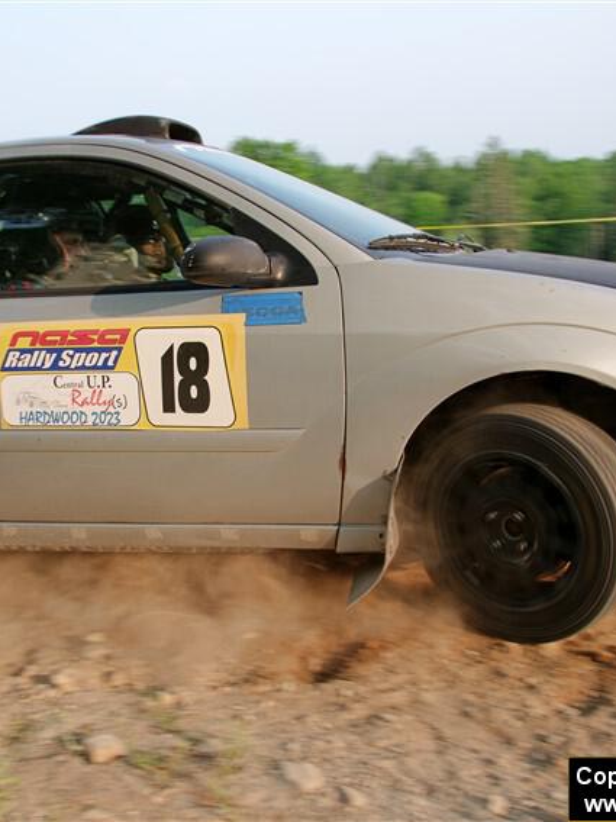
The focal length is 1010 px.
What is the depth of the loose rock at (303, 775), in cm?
252.9
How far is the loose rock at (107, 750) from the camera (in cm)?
269.3
